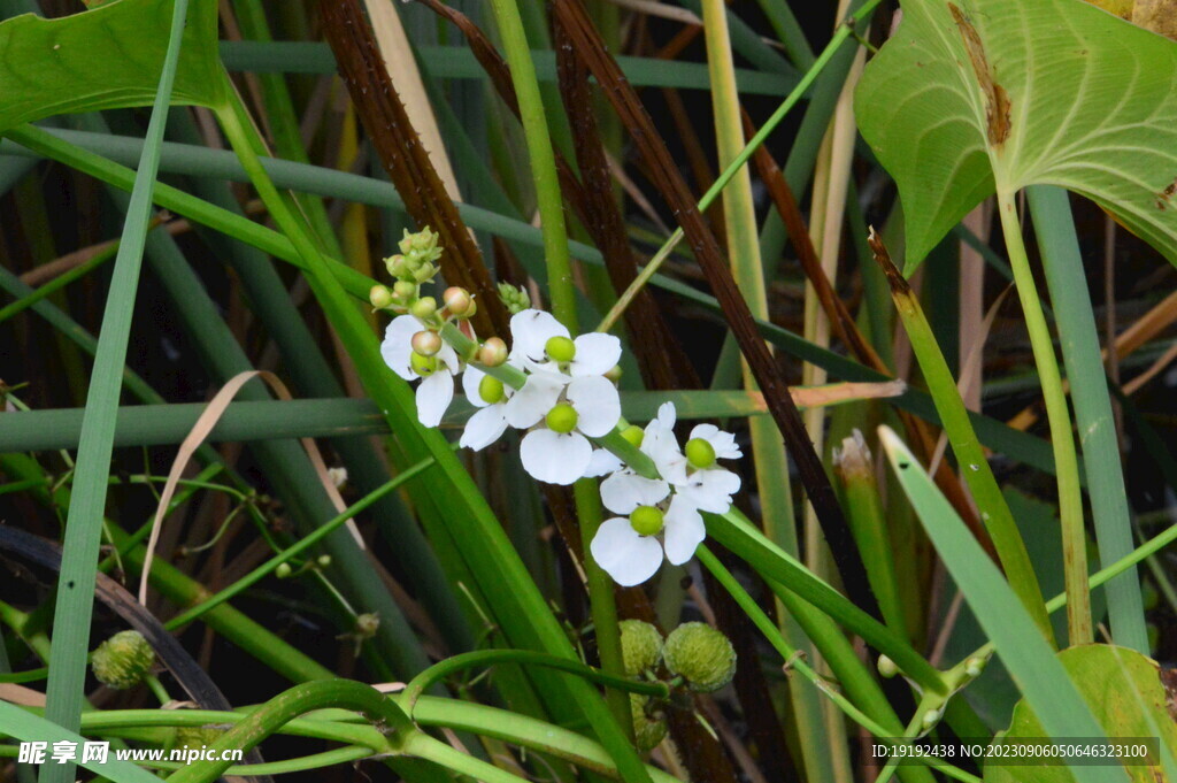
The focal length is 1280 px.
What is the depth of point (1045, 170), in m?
0.353
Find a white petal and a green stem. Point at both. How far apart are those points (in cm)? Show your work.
White petal: at (625, 552), depth ~ 27.6 cm
Green stem: at (1058, 431), depth ~ 33.6 cm
Gap across the image ~ 11.8 cm
Depth gap = 33.6 - 27.6 = 6.0 cm
Total distance = sqrt(gap across the image**2 + depth gap**2) = sqrt(11.8**2 + 6.0**2) = 13.2 cm
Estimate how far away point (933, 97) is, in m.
0.363
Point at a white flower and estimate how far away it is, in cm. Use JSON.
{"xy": [422, 369], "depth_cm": 25.4}
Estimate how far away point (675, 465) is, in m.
0.273
